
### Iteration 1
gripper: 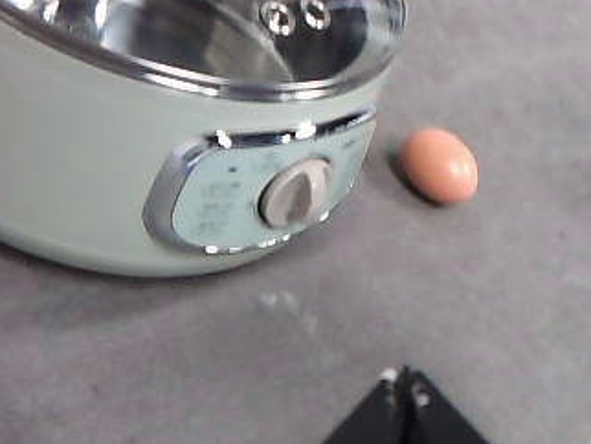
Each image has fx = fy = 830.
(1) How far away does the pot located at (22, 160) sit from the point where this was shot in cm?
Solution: 35.9 cm

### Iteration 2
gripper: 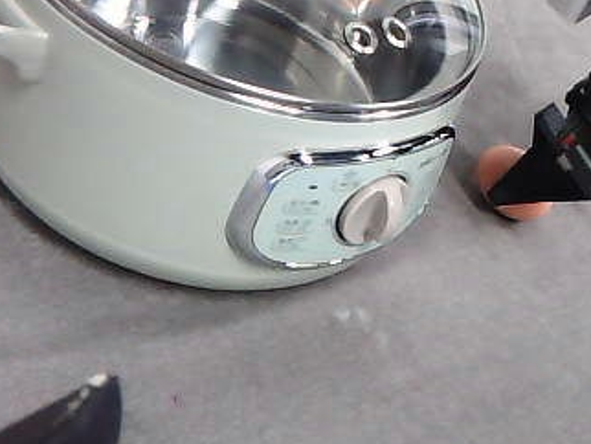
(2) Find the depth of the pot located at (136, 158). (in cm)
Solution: 35.7 cm
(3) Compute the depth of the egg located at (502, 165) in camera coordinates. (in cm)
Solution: 53.8 cm
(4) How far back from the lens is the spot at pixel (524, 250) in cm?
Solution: 53.4 cm

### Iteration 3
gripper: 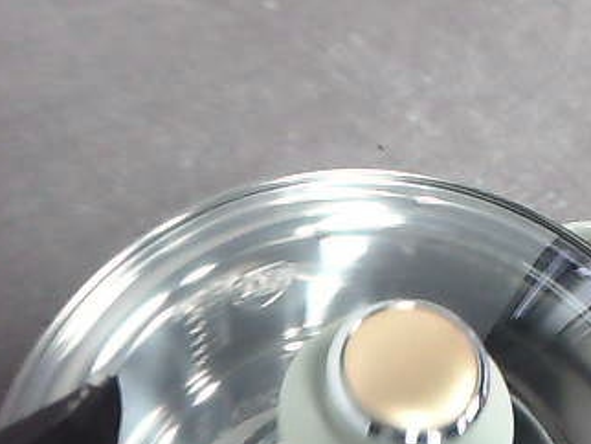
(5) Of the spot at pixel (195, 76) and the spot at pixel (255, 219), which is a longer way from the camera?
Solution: the spot at pixel (195, 76)
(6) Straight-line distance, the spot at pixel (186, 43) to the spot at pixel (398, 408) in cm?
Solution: 42.9 cm
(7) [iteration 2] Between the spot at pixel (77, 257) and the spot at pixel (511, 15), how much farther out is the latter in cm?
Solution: 33.0 cm
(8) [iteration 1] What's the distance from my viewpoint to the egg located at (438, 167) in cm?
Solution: 54.1 cm
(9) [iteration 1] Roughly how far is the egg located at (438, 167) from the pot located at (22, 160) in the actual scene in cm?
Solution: 27.3 cm
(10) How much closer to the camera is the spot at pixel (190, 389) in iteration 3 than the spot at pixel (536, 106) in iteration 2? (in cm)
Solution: 34.9 cm
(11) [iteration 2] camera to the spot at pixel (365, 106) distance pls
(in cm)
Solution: 34.7 cm
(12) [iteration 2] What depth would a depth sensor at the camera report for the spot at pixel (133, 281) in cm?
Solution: 42.5 cm
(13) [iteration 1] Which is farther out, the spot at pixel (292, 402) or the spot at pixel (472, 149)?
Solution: the spot at pixel (472, 149)
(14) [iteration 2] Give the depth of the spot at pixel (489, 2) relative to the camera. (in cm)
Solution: 75.7 cm
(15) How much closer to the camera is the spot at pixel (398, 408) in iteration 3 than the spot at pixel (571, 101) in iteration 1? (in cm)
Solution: 49.8 cm
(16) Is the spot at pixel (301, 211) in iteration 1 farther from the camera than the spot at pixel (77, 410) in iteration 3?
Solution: yes
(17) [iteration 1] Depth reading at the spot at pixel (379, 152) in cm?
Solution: 57.4 cm
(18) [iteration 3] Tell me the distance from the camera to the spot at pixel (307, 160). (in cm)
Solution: 53.8 cm
